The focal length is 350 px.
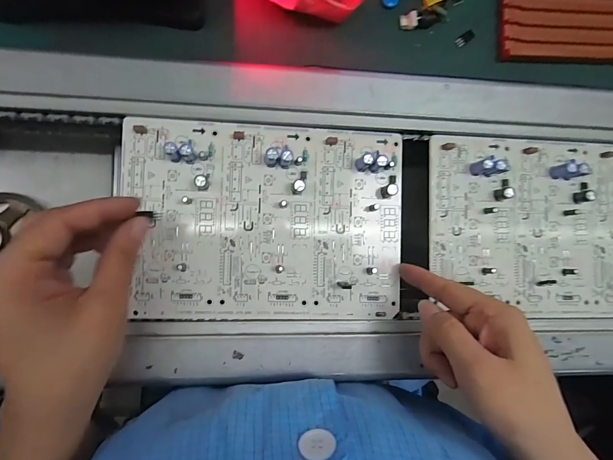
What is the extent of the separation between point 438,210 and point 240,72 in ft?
0.661

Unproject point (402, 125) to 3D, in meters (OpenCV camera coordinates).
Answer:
(0.079, -0.088, 0.299)

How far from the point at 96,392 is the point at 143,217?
0.102m

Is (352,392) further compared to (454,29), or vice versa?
(454,29)

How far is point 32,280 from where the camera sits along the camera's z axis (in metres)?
0.157

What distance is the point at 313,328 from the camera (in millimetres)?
280

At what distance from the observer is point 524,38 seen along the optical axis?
31.0cm

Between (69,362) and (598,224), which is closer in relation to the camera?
(69,362)

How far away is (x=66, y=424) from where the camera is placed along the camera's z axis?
173 mm

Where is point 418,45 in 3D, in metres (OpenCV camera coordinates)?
(0.095, -0.158, 0.309)

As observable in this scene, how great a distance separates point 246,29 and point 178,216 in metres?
0.159

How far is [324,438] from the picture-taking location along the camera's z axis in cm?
19.2

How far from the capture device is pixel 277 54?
0.959 ft

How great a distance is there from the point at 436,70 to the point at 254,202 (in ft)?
0.631

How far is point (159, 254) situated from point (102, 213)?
85mm

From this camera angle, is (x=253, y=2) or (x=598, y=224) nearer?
(x=253, y=2)

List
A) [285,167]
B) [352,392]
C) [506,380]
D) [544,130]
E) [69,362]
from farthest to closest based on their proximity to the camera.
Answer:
[544,130] → [285,167] → [352,392] → [506,380] → [69,362]

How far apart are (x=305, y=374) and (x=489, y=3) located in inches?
13.64

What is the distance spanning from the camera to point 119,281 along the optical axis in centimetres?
19.1

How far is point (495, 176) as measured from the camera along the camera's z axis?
31.7 centimetres

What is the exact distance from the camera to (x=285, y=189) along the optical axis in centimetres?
28.7

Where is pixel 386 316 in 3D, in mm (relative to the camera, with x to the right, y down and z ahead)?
(67, 73, 297)

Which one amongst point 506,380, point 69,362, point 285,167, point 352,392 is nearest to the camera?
point 69,362
